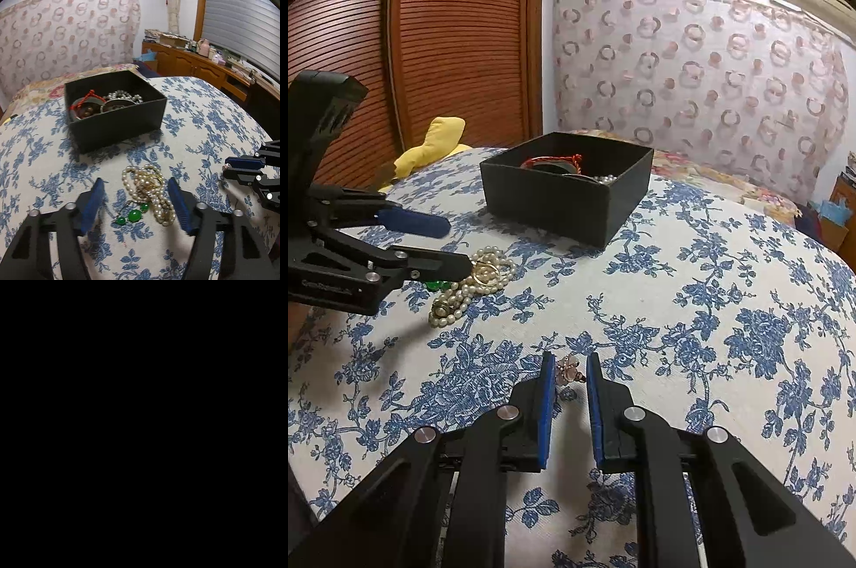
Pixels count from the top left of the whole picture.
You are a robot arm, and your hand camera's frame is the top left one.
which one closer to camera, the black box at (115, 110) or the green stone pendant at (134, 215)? The green stone pendant.
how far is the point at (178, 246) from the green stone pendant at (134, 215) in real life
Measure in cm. 6.0 centimeters.
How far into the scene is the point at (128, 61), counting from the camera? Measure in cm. 194.4 centimeters.
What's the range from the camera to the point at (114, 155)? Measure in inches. 6.7 inches.
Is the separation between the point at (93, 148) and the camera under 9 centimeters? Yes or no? No.
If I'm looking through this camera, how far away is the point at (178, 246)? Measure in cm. 9.9 centimeters.
